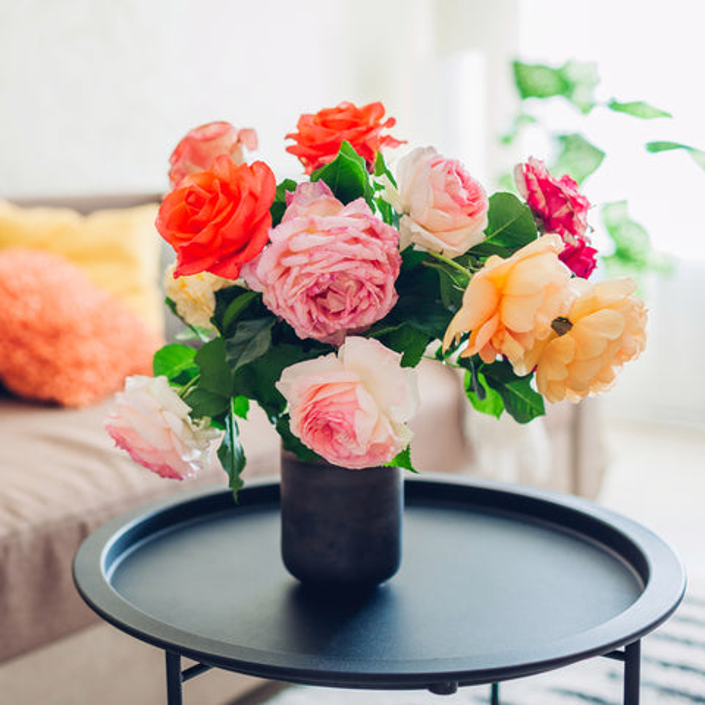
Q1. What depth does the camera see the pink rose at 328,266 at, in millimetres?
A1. 898 millimetres.

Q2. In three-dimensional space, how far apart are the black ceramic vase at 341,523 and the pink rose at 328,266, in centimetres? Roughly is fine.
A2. 24 centimetres.

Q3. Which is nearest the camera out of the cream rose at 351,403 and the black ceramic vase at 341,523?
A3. The cream rose.

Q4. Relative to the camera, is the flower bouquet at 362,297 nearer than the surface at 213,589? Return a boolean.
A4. True

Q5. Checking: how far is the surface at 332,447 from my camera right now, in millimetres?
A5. 918 millimetres.

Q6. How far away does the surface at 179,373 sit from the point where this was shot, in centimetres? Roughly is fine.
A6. 107 centimetres.

